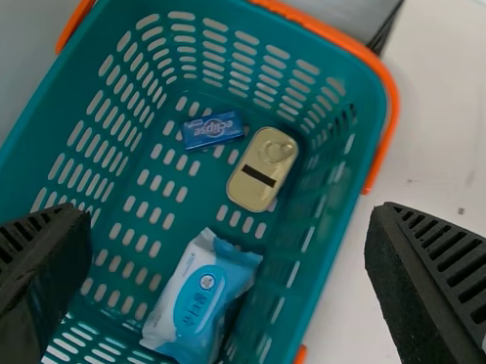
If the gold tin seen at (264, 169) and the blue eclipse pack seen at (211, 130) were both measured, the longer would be the gold tin.
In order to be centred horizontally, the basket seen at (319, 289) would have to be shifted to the left.
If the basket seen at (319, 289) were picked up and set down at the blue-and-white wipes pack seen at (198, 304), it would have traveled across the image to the left.
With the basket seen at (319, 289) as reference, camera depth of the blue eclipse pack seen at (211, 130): farther.
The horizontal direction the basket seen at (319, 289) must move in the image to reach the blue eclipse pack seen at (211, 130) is left.
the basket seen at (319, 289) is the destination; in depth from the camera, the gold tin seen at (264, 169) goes closer
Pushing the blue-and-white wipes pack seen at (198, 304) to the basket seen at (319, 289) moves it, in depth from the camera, closer
